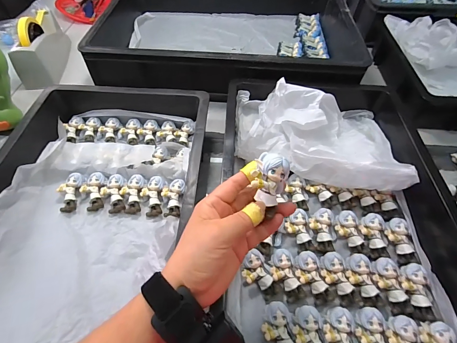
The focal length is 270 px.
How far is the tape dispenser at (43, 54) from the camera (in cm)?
68.0
